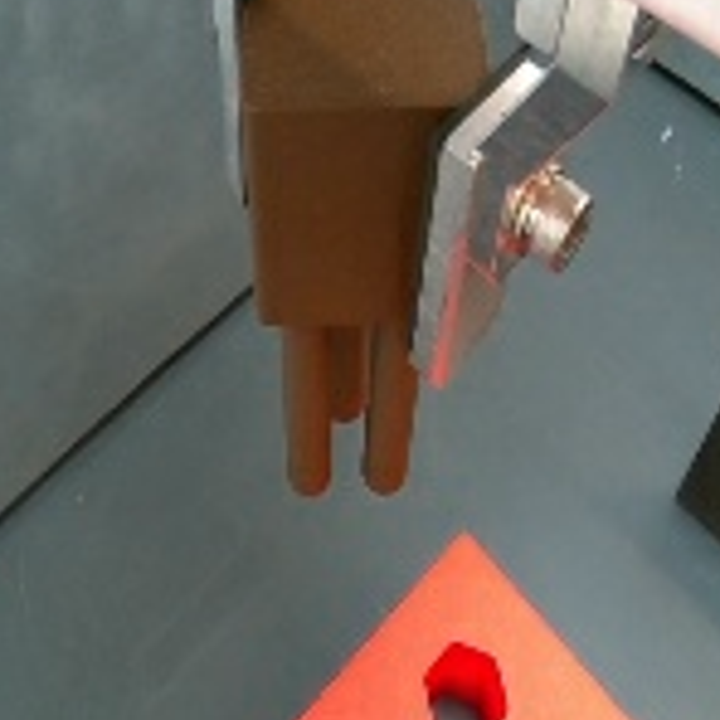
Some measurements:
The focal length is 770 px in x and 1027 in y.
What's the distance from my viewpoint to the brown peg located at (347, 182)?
The brown peg located at (347, 182) has a depth from the camera of 5.3 inches.
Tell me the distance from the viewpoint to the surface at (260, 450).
The surface at (260, 450) sits 17.1 inches from the camera.
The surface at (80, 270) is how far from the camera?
The distance between the camera and the surface at (80, 270) comes out to 16.8 inches.
